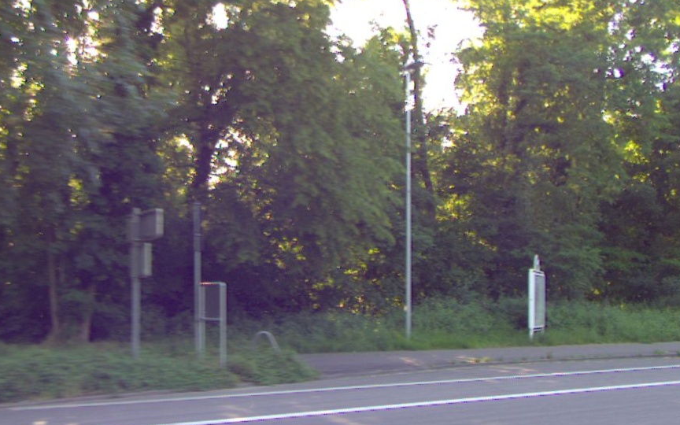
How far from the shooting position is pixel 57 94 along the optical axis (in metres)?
10.5

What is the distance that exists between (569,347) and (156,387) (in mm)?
15032

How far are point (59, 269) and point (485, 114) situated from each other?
23.6 metres

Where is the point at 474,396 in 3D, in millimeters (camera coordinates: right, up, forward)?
(1917, -2566, 11568)

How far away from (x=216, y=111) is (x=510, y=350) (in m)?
10.1

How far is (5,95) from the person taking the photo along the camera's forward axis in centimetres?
940

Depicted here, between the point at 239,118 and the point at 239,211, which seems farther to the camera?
the point at 239,211

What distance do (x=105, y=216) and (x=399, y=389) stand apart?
10.2 metres

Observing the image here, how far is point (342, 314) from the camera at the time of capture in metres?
25.8

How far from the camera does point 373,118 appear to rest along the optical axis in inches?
970

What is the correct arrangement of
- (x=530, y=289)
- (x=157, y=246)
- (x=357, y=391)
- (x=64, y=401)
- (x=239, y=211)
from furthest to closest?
(x=530, y=289), (x=157, y=246), (x=239, y=211), (x=357, y=391), (x=64, y=401)

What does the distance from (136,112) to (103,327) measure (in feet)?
37.1

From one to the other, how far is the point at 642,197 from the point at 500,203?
29.3 ft

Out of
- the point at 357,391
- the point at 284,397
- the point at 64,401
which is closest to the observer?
the point at 64,401

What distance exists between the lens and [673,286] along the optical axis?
37.2m

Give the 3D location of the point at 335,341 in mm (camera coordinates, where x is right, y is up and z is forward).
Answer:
(-141, -3613, 22758)

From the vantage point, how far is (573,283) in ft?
122

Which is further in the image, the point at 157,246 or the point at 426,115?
the point at 426,115

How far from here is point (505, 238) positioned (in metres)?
34.9

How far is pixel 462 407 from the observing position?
1035cm

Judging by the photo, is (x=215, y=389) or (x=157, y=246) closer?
(x=215, y=389)

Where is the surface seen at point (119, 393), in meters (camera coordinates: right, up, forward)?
(-3.53, -2.78, 11.93)

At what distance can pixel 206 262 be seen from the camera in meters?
27.9
